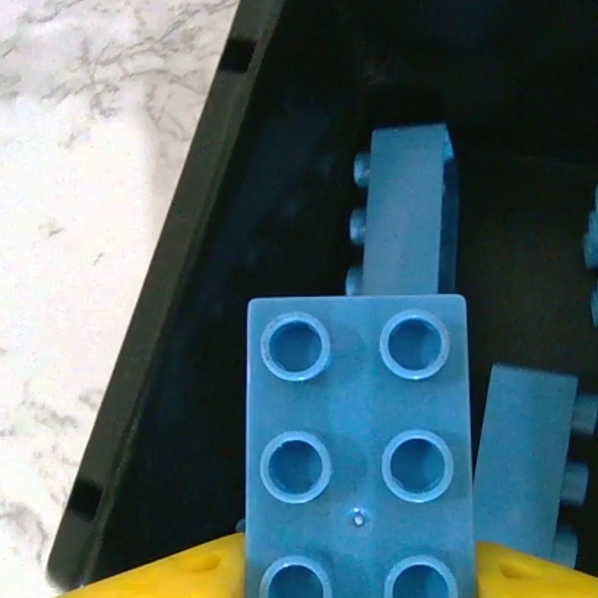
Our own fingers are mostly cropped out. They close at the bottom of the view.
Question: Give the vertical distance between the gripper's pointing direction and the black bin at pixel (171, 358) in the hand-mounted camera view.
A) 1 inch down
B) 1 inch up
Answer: B

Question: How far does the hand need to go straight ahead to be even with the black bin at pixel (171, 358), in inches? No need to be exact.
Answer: 1 inch

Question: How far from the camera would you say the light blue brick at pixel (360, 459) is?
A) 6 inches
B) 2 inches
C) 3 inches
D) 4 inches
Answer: C

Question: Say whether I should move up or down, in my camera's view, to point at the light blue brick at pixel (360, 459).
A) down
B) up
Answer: B

